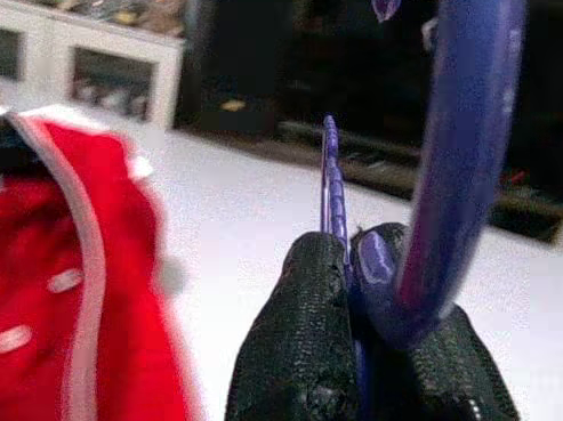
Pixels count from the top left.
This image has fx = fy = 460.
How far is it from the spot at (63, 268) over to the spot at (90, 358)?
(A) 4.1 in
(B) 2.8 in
(B)
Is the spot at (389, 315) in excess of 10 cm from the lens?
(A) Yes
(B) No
(B)
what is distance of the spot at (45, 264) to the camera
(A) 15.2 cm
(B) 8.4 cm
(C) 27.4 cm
(C)
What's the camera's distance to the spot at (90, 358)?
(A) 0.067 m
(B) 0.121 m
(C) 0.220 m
(C)
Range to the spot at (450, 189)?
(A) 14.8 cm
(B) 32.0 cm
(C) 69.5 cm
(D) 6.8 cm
(D)
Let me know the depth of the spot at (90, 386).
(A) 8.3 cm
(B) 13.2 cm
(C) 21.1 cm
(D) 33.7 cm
(C)
